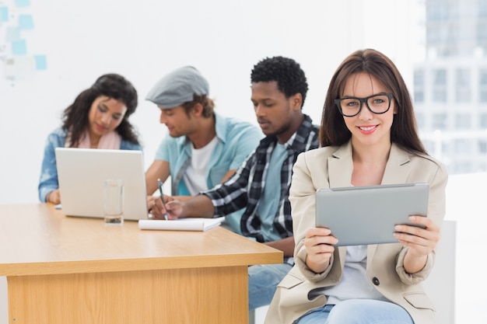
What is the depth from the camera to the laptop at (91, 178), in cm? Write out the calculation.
Edge pixels: (58, 184), (145, 184)
Real span across the view ≈ 35.1 cm
Span in the image = 145 - 58 = 87 px
Focal length ≈ 690 px
Depth = focal length × real span / span in the image = 690 × 35.1 / 87 = 278.4 cm
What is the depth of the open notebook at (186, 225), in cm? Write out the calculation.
Edge pixels: (138, 226), (221, 223)
Real span across the view ≈ 30.1 cm
Span in the image = √((221 - 138)² + (226 - 223)²) = 83 px
Depth = focal length × real span / span in the image = 690 × 30.1 / 83 = 250.2 cm
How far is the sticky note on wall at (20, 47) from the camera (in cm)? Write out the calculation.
Edge pixels: (20, 40), (20, 54)
Real span across the view ≈ 9.4 cm
Span in the image = 54 - 40 = 14 px
Depth = focal length × real span / span in the image = 690 × 9.4 / 14 = 463.3 cm
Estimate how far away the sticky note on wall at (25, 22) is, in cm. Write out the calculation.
Edge pixels: (18, 21), (33, 21)
Real span across the view ≈ 9.3 cm
Span in the image = 33 - 18 = 15 px
Depth = focal length × real span / span in the image = 690 × 9.3 / 15 = 427.8 cm
